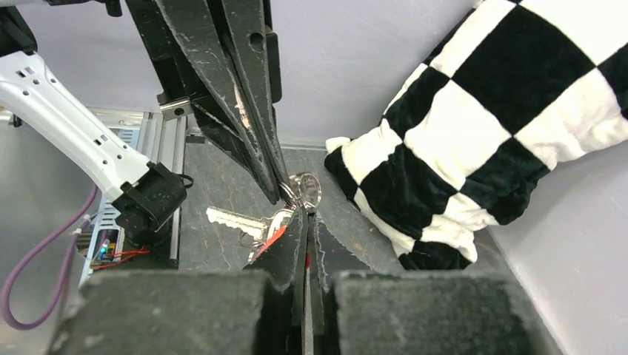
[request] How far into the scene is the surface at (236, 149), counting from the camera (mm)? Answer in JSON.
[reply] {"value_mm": 195}
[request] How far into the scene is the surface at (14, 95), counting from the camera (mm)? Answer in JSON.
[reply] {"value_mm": 348}
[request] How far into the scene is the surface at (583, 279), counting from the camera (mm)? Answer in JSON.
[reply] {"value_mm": 618}
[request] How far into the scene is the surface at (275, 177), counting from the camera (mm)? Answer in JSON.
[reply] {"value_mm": 167}
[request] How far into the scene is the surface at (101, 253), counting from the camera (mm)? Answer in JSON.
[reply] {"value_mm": 486}
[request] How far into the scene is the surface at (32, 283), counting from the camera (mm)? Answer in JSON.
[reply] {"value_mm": 439}
